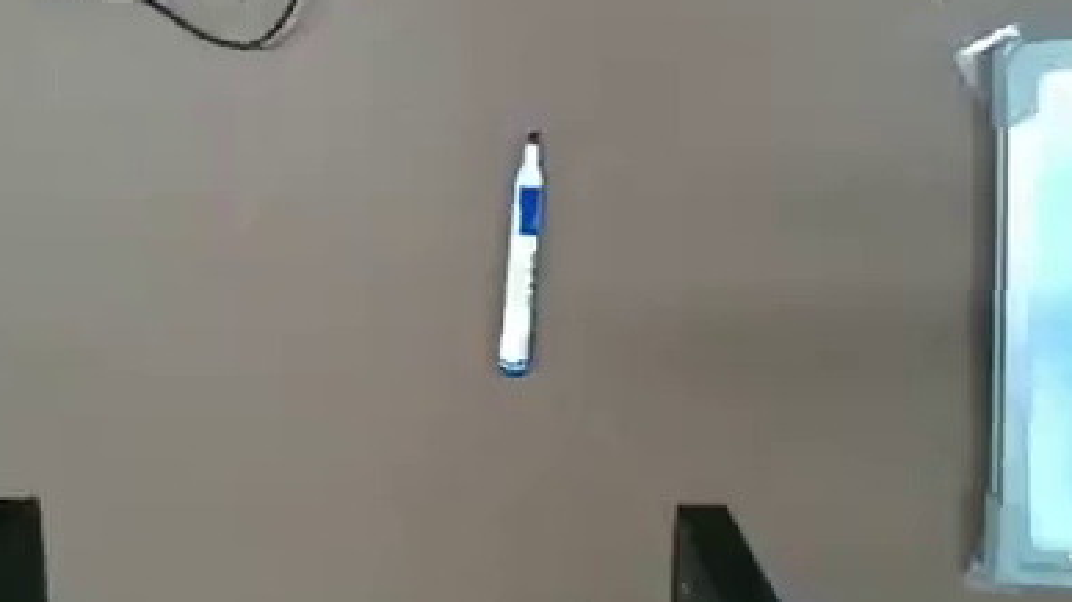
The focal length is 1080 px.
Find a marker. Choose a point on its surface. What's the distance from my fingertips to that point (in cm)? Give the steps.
Where the fingertips would meet: at (365, 520), depth ≈ 15.6 cm
Marker: at (531, 178), depth ≈ 60.5 cm
Ahead = object depth − fingertip depth = 60.5 − 15.6 = 44.9 cm
Right of the fingertips ≈ 7.0 cm
Down from the fingertips ≈ -4.8 cm
Straight-line distance = √(ahead² + right² + down²) = √(44.9² + 7.0² + (-4.8)²) = 45.7 cm
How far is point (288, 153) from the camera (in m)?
0.623
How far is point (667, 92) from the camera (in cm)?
60.2
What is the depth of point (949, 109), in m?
0.588
